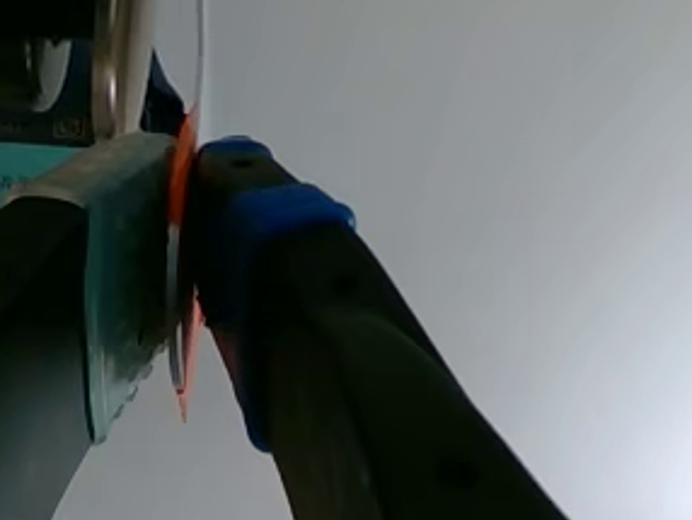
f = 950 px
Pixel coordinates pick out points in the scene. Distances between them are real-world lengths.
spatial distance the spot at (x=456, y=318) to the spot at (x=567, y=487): 51 cm
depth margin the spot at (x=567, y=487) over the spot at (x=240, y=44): 69 cm
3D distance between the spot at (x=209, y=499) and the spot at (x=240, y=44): 96 cm
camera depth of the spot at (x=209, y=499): 174 cm
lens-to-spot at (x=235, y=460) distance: 166 cm
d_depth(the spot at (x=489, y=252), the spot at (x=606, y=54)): 23 cm
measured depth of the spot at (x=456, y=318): 142 cm
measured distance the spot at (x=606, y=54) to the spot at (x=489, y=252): 34 cm
